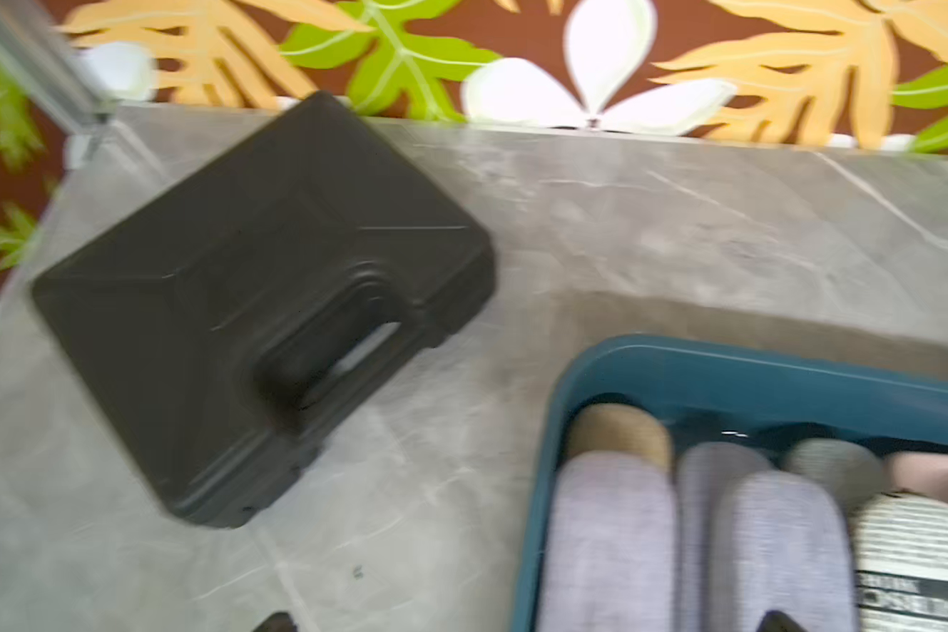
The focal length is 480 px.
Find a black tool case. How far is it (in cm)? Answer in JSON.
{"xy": [257, 303], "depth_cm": 27.7}
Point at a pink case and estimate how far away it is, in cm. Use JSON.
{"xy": [946, 476], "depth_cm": 27.2}
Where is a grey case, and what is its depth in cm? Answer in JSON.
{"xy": [835, 459], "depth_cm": 27.1}
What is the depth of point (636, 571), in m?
0.218
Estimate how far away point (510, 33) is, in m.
0.373
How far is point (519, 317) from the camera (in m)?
0.349
